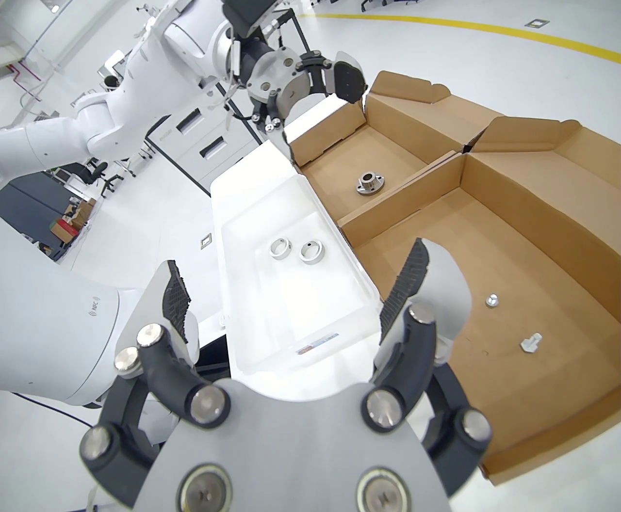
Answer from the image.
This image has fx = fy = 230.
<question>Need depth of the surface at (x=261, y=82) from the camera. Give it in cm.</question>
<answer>Maybe 27.3 centimetres.</answer>
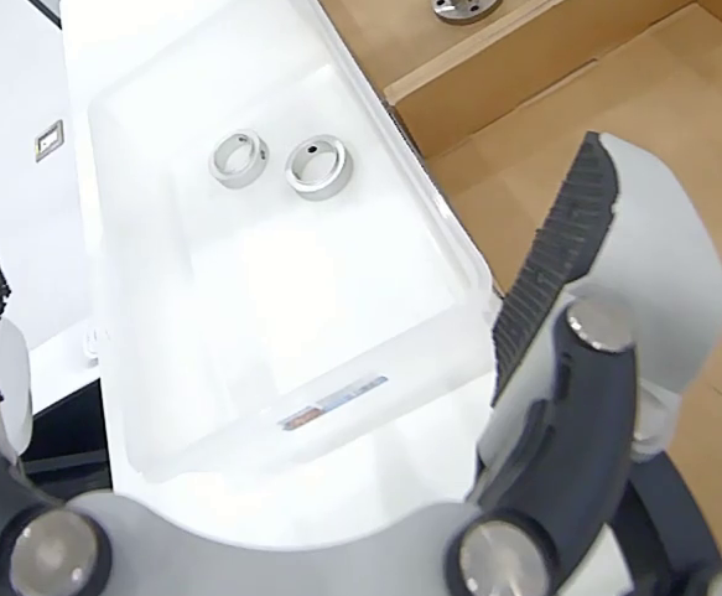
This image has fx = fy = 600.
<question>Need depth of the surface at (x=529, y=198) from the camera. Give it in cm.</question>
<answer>Maybe 37.0 centimetres.</answer>
